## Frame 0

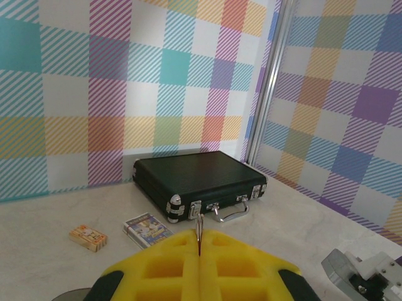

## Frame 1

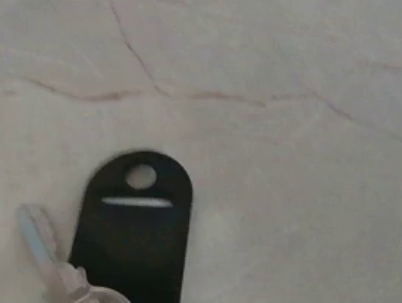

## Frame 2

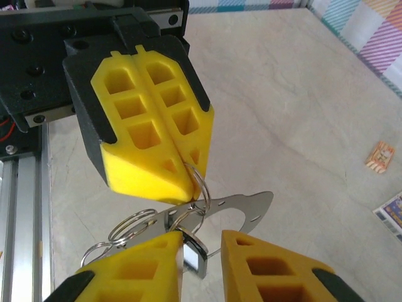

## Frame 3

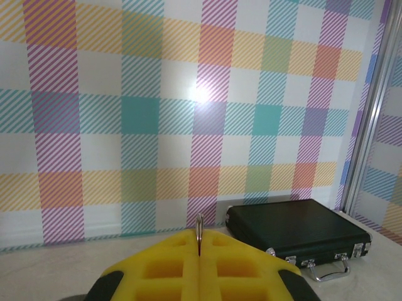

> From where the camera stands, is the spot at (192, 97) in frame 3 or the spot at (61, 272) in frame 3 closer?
the spot at (61, 272) in frame 3
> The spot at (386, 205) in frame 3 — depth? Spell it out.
seventy-eight centimetres
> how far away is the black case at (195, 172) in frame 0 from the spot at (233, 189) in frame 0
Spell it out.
ten centimetres
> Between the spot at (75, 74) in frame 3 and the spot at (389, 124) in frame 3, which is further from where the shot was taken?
the spot at (389, 124) in frame 3
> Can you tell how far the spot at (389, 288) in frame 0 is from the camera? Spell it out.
twenty-one centimetres
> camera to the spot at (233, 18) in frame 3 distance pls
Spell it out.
fifty-nine centimetres
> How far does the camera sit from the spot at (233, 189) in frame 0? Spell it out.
fifty-eight centimetres
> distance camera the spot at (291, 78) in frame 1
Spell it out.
fourteen centimetres
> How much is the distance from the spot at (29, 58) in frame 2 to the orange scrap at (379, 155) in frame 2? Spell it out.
fifty centimetres
